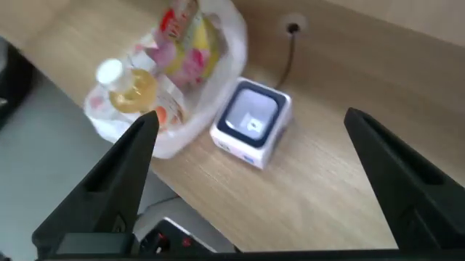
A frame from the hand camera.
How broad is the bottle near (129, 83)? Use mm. around 79 mm
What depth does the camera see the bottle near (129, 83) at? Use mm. around 310 mm
